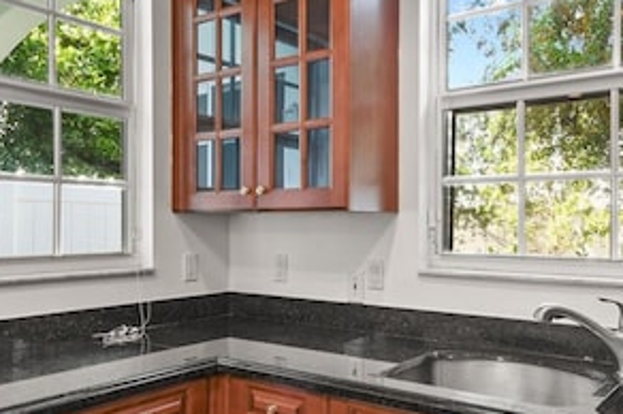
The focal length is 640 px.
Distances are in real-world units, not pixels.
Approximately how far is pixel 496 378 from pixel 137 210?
151cm

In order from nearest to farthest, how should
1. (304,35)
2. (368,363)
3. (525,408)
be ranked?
(525,408) → (368,363) → (304,35)

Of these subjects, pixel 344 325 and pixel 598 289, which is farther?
pixel 344 325

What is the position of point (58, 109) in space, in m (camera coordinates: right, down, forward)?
(-0.89, -0.34, 2.37)

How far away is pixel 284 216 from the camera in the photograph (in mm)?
2714

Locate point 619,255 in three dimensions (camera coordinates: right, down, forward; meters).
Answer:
(0.97, 0.15, 1.95)

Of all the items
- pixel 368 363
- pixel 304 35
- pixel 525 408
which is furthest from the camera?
pixel 304 35

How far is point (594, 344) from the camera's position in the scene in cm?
189

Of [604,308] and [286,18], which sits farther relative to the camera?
[286,18]

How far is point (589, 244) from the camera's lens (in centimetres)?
202

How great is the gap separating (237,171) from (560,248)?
1.18 m

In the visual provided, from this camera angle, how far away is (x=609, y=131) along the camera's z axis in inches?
79.0

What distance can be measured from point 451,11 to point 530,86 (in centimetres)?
43

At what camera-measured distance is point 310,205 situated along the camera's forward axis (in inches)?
86.6

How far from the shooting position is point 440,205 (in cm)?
231

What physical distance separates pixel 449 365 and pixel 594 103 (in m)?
0.97

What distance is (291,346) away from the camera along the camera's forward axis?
84.1 inches

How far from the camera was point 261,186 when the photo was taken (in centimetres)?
232

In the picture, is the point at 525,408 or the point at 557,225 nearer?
the point at 525,408

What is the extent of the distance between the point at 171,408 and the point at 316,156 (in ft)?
3.08

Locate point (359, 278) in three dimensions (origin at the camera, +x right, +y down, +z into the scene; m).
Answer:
(0.19, 0.28, 2.47)

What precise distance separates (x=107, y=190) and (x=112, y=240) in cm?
19

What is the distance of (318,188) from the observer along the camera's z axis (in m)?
2.18
